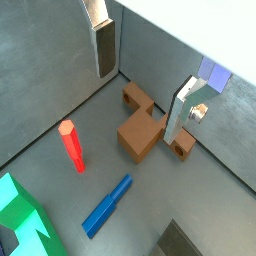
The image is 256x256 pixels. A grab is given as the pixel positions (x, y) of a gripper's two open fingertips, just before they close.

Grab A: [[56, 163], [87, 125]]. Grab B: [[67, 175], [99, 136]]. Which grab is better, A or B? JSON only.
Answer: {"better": "A", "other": "slips"}

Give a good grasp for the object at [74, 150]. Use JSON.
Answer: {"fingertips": [[58, 151], [84, 135]]}

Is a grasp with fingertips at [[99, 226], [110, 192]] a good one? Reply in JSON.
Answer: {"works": false, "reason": "too_narrow"}

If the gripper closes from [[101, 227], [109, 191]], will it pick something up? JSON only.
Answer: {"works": false, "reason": "finger_hits_object"}

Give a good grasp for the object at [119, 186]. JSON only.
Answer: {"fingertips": [[101, 193], [118, 217]]}

